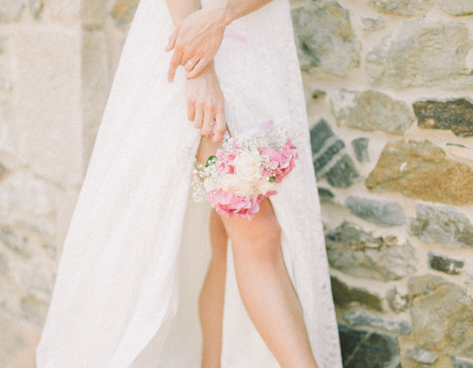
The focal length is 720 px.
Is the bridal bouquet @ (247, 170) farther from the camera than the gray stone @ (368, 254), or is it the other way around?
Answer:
The gray stone
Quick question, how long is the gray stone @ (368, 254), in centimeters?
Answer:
26.7 centimeters
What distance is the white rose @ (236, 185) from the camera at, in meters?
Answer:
1.541 meters
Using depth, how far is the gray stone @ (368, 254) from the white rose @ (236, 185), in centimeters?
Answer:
67.0 centimeters
